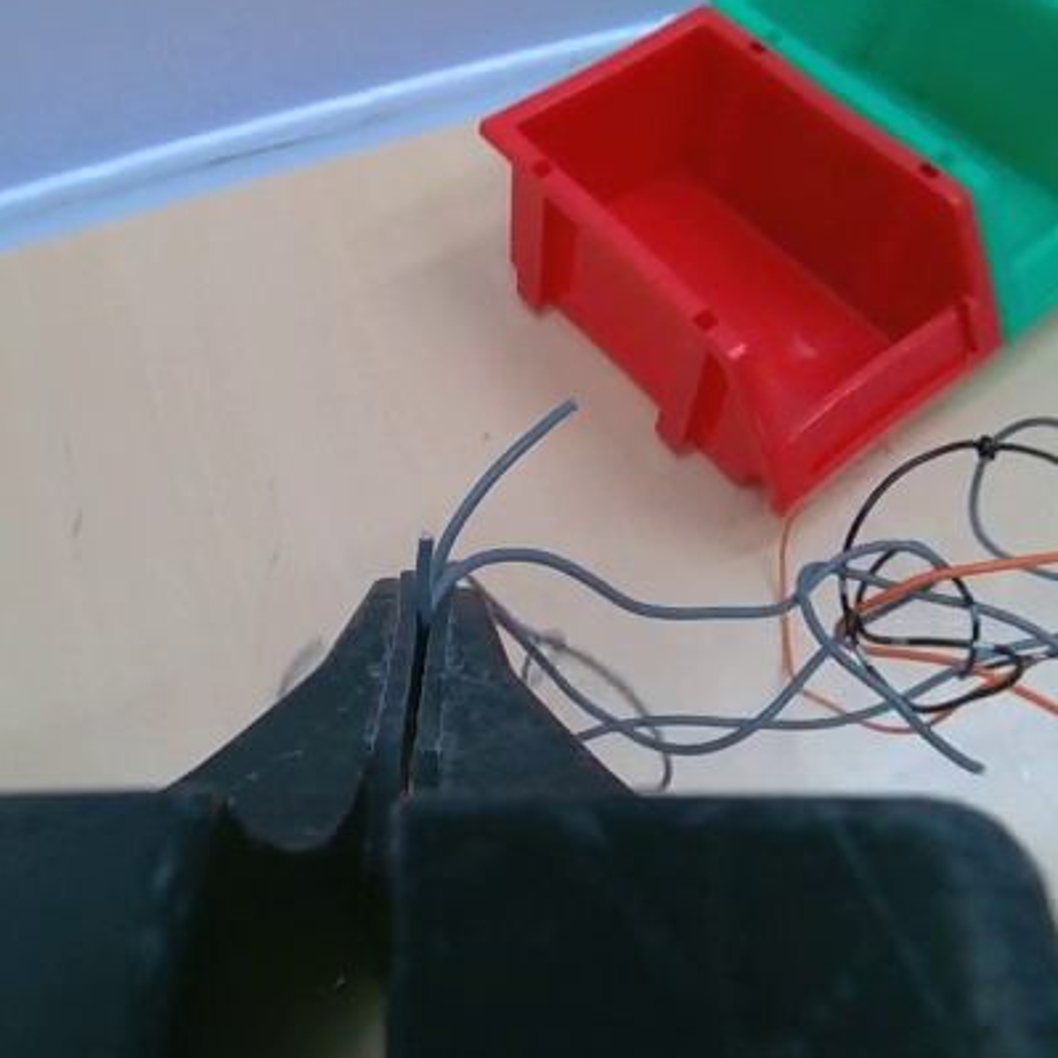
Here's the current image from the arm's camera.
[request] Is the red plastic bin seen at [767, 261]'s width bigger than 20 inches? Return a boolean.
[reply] False
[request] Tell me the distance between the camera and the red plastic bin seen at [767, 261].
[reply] Approximately 17.9 inches
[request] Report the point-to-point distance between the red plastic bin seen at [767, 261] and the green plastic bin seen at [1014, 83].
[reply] Approximately 5.4 inches
